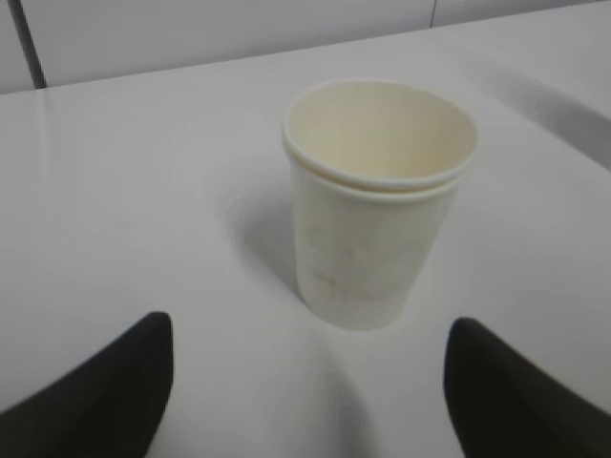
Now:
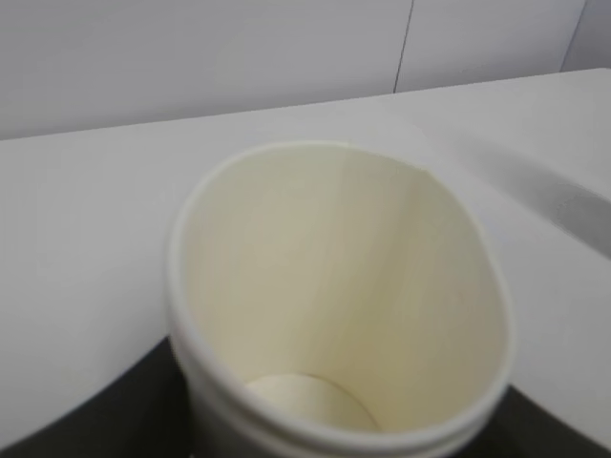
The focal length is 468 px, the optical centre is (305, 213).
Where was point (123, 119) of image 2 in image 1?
[211, 60]
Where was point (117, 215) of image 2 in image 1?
[224, 128]
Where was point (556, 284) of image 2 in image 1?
[535, 171]
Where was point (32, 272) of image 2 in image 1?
[181, 161]
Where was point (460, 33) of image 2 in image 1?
out of view
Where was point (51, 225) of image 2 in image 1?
[183, 134]
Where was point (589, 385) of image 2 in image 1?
[541, 227]
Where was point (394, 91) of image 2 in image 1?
[431, 25]
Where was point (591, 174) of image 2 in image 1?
[591, 94]
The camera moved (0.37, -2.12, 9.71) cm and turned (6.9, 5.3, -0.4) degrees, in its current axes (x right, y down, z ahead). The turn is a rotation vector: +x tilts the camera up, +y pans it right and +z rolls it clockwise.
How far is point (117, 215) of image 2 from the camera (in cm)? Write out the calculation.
Match in image 1: (224, 128)
Lens distortion: small
Without the rotation = (224, 128) rotated by (-6.9, -5.3, 0.4) degrees = (180, 183)
Shift in x = 180 - 117 = 63 px
Pixels from centre = 180 - 305 = -125 px
Depth = (focal length * move right - pixels from centre * move ahead) / shift = (468 * 0.37 - (-125) * 9.71) / 63 = (173.16 - (-1213.75)) / 63 = 1386.91 / 63 = 22.0 cm
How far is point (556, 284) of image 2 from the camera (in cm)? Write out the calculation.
Match in image 1: (535, 171)
Lens distortion: small
Without the rotation = (535, 171) rotated by (-6.9, -5.3, 0.4) degrees = (483, 229)
Shift in x = 483 - 556 = -73 px
Pixels from centre = 483 - 305 = 178 px
Depth = (focal length * move right - pixels from centre * move ahead) / shift = (468 * 0.37 - 178 * 9.71) / (-73) = (173.16 - 1728.38) / (-73) = -1555.22 / (-73) = 21.3 cm
